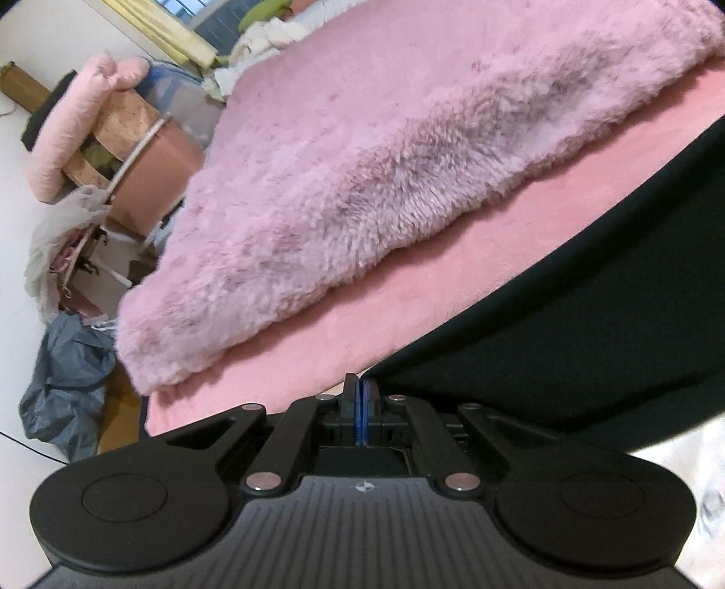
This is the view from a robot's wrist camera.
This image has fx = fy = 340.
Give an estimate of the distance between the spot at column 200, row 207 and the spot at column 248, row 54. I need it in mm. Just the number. 1454
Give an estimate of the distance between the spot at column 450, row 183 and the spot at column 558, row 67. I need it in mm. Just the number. 169
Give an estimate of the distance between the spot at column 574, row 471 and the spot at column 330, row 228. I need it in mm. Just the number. 267
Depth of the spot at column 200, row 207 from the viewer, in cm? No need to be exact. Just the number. 60
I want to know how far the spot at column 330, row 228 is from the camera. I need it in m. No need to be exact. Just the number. 0.29
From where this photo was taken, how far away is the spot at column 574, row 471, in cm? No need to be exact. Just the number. 5
